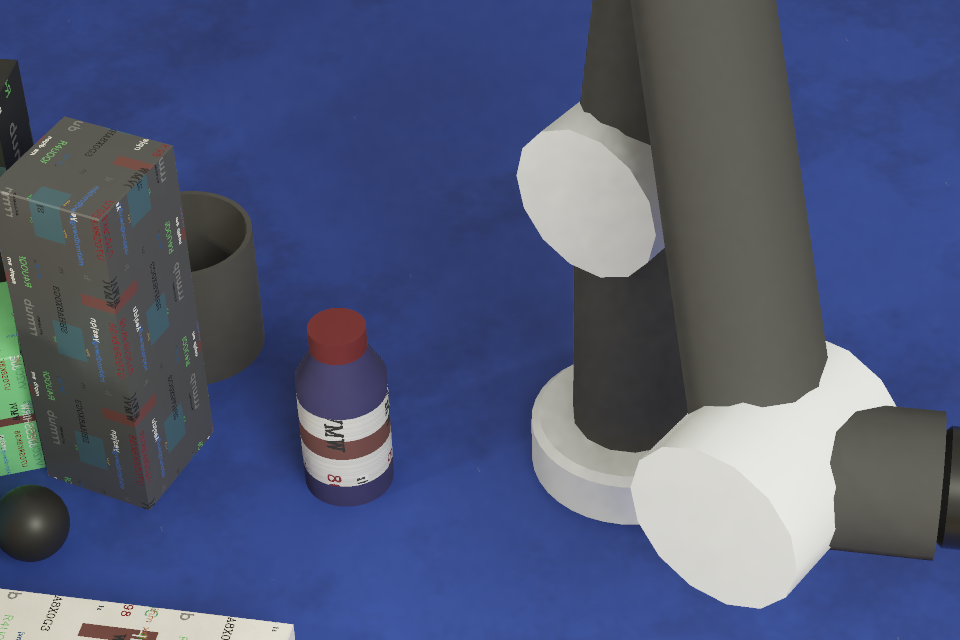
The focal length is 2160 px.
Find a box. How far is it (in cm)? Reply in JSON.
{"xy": [105, 309], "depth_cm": 106.0}
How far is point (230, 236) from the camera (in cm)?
123.9
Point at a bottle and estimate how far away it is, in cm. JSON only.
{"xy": [344, 412], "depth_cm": 110.3}
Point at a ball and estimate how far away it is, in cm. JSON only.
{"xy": [32, 523], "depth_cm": 109.6}
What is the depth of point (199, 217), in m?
1.240
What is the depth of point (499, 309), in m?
1.268
